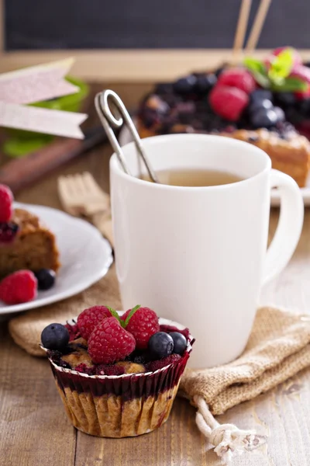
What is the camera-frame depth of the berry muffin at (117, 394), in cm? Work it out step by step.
Edge pixels: (43, 352), (194, 340)
Real size across the view ≈ 7.5 cm
Size in the image = √((194 - 43)² + (352 - 340)²) = 151 px
Focal length ≈ 1220 px
Depth = focal length × real size / size in the image = 1220 × 7.5 / 151 = 60.6 cm
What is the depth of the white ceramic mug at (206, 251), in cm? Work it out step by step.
Edge pixels: (203, 135), (203, 368)
Real size across the view ≈ 12.3 cm
Size in the image = 368 - 135 = 233 px
Depth = focal length × real size / size in the image = 1220 × 12.3 / 233 = 64.4 cm
